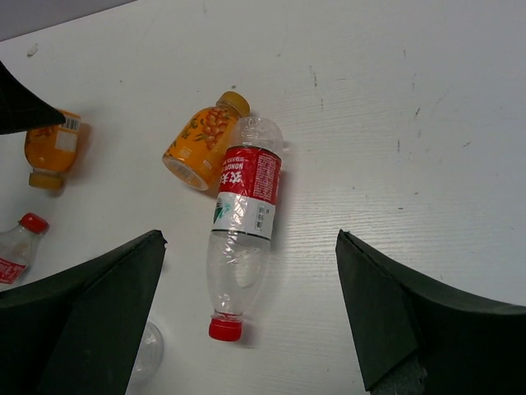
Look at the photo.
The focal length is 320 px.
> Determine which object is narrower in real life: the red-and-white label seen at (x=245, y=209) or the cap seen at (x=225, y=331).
cap
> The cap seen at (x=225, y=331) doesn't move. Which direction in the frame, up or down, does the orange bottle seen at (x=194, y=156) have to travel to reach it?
down
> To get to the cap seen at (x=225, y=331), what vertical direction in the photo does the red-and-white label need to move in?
down
